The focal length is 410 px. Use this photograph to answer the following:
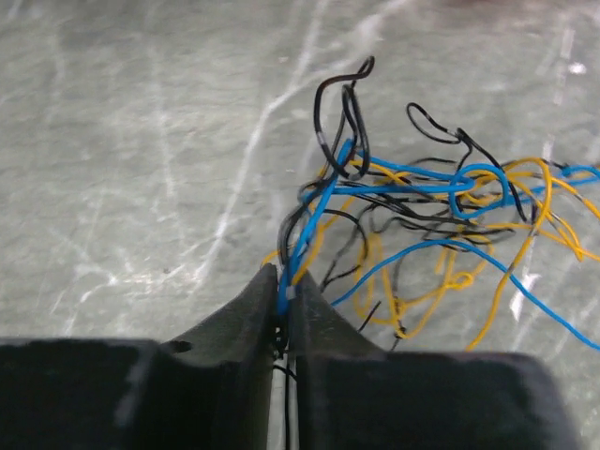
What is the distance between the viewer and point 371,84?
0.218m

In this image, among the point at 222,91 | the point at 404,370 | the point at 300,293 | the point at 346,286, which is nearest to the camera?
the point at 404,370

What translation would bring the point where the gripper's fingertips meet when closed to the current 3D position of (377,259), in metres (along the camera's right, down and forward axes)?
(0.050, 0.002, 0.087)

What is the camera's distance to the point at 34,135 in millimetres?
210

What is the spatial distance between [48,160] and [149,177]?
0.173ft

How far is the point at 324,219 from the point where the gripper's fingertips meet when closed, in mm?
85

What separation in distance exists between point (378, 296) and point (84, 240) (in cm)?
17.0

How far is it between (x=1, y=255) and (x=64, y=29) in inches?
4.90

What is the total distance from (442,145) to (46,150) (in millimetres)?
213

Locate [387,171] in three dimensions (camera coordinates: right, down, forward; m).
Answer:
(0.049, -0.030, 0.226)

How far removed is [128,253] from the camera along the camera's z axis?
0.226 meters

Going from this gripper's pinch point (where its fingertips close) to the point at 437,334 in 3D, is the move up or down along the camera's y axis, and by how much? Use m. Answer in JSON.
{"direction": "down", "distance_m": 0.049}

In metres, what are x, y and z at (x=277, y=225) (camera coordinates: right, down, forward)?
(-0.013, 0.000, 0.229)

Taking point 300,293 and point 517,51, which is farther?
point 517,51

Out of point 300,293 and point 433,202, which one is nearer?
point 300,293

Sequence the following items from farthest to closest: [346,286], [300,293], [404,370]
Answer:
1. [346,286]
2. [300,293]
3. [404,370]

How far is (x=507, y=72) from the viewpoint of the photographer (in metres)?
0.222

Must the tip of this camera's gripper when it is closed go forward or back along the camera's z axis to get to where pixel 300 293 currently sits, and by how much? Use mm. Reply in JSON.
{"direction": "back", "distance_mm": 37}

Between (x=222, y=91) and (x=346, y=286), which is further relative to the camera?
(x=346, y=286)

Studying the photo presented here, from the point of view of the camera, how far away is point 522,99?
8.86 inches

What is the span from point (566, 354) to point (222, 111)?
0.263m

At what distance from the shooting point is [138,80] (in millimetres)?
209

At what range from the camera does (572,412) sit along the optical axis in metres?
0.268

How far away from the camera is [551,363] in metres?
0.259

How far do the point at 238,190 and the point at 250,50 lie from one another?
0.074m

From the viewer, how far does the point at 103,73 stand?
207 millimetres

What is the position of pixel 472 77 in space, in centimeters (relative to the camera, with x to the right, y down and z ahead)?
(9.5, -8.1, 22.1)
